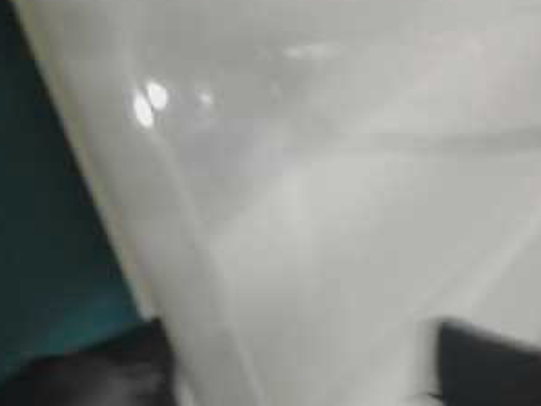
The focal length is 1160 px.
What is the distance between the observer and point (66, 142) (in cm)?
17.8

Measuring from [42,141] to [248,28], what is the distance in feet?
0.14

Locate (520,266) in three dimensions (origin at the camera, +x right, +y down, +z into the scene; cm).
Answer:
(5.9, 1.5, 27.1)

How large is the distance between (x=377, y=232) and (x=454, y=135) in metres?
0.03

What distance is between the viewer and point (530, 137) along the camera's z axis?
0.892ft

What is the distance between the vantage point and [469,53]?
0.25m

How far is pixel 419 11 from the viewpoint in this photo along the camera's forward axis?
0.23 metres

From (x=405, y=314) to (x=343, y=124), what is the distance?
4.4 cm

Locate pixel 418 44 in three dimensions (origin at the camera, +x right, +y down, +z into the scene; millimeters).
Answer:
(30, -32, 233)

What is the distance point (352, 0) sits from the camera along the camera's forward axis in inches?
8.49

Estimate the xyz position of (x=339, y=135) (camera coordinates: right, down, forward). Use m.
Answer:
(0.013, -0.012, 0.215)

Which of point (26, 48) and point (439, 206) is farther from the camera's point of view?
point (439, 206)

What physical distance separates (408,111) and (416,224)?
0.02 meters

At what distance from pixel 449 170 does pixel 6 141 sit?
11.2 cm

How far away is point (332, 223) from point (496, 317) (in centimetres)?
6.7

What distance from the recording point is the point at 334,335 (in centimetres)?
21.7

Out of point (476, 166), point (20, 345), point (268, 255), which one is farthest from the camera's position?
point (476, 166)

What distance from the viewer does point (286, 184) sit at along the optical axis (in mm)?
204

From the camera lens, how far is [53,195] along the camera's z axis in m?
0.17

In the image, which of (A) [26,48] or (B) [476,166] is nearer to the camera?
(A) [26,48]

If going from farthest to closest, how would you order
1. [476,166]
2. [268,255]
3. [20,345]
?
1. [476,166]
2. [268,255]
3. [20,345]

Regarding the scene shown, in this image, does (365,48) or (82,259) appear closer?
(82,259)

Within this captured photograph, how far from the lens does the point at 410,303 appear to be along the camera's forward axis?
23.6 cm
